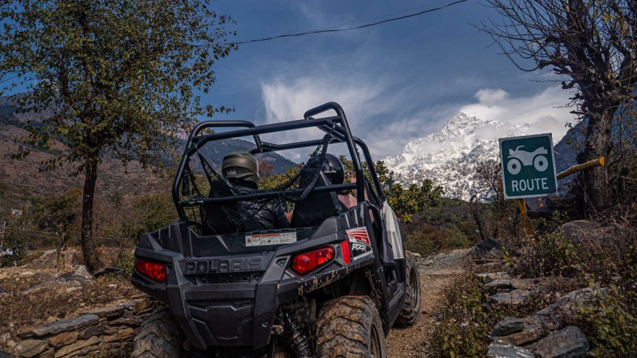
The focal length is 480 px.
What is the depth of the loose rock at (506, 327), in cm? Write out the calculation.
Edge pixels: (492, 332), (524, 324)
True size ≈ 30.3 cm
Size in pixels = √((524 - 492)² + (332 - 324)²) = 33 px
Depth = focal length · true size / size in pixels = 480 · 30.3 / 33 = 440.7 cm
